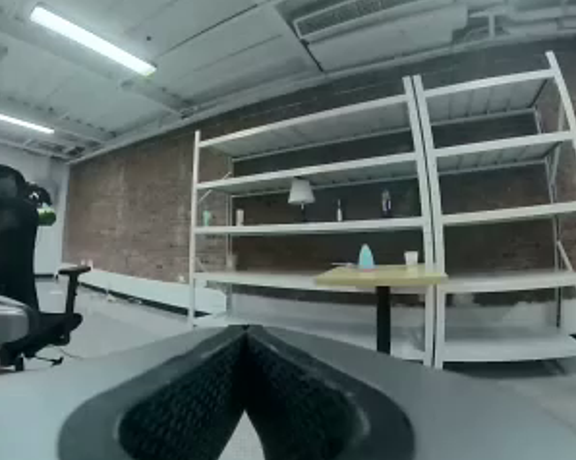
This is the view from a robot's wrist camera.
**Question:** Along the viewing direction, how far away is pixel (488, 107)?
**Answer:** ~1.96 m.

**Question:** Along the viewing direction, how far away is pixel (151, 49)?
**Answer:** ~2.44 m.

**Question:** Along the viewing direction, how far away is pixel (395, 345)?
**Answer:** ~1.99 m.

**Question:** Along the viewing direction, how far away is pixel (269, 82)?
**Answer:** ~3.26 m.

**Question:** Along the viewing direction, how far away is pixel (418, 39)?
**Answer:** ~2.11 m.

